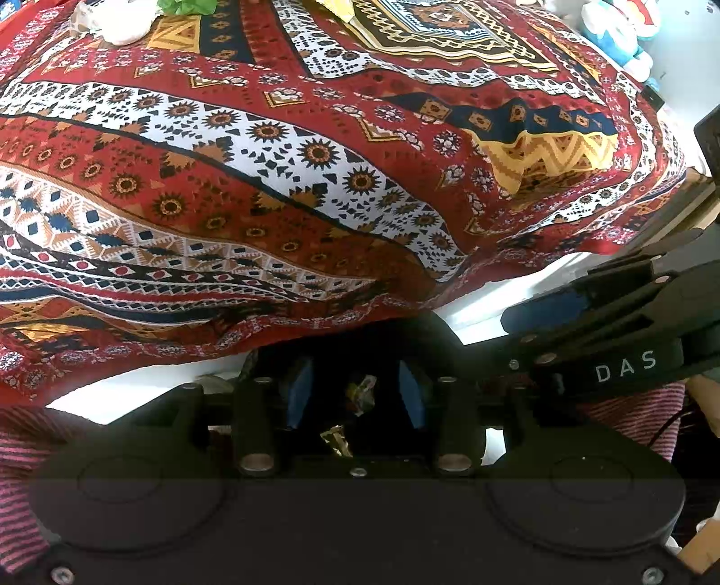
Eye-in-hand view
From the viewpoint of this photo, pixel (165, 234) is 12.7 centimetres away.
Between pixel (317, 274) and pixel (171, 97), the one that lies farther from the camera is pixel (317, 274).
Of the two, the red patterned cloth at (314, 157) and pixel (154, 296), the one nearest the camera is the red patterned cloth at (314, 157).
In this photo, of pixel (526, 240) and pixel (416, 181), the more distant one is pixel (526, 240).
The camera depth at pixel (450, 86) is 17.3 centimetres.
The direct distance between the red patterned cloth at (314, 157) and pixel (171, 97) works out to 8.5 centimetres.
